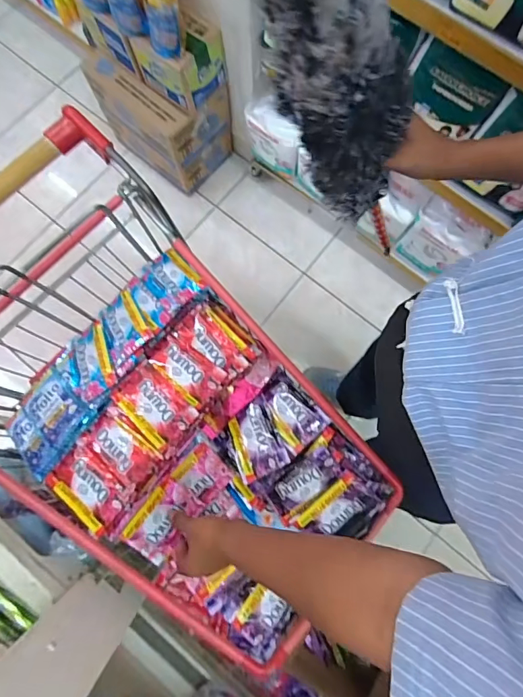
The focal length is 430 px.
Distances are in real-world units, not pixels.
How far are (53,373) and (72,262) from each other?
0.19m

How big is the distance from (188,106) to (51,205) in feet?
2.27

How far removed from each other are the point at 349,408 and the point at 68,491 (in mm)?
852

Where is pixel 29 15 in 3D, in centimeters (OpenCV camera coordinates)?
(-93.7, -134.8, 159.4)

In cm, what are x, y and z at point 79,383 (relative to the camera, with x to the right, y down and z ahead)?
(-26.4, 4.6, 65.0)

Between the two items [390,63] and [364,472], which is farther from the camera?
[364,472]

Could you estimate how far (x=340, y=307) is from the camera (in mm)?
1450

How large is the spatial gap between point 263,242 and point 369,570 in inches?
48.71

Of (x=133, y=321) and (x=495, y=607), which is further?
(x=133, y=321)

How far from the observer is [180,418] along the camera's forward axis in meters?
0.62

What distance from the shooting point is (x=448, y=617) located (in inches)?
11.04

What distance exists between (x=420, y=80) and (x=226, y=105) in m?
0.65

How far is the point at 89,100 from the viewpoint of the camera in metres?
1.55

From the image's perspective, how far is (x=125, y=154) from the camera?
5.109 feet

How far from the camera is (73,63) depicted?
5.150 feet

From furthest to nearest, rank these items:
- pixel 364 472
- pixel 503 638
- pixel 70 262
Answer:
pixel 364 472 → pixel 70 262 → pixel 503 638

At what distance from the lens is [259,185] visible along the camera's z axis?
148.4 cm

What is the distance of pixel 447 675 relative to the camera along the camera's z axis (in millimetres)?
263

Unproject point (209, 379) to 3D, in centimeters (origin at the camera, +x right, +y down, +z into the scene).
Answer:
(-7.4, 3.8, 62.8)

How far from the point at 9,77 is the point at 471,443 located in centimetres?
197.7

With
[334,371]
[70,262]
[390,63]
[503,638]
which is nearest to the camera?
[503,638]

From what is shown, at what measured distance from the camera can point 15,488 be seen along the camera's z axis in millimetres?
580

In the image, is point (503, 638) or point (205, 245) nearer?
point (503, 638)
